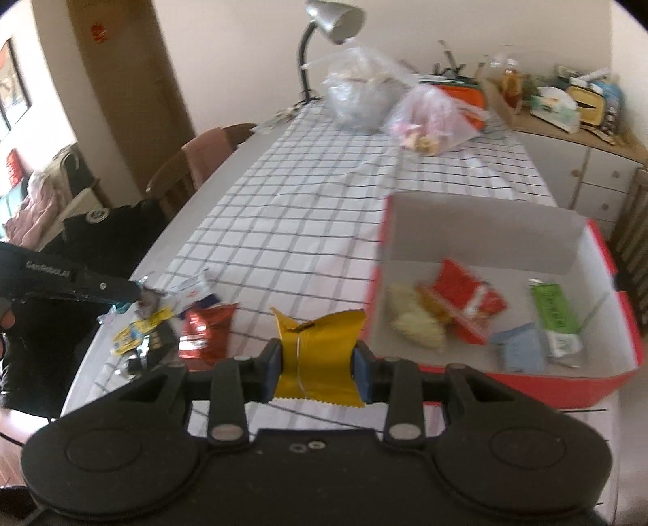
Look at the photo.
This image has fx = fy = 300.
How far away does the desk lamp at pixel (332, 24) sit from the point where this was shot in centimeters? Roughly 58.7cm
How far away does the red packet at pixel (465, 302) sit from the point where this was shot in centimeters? Roughly 29.0cm
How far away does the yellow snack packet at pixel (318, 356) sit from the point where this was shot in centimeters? Roughly 12.4cm
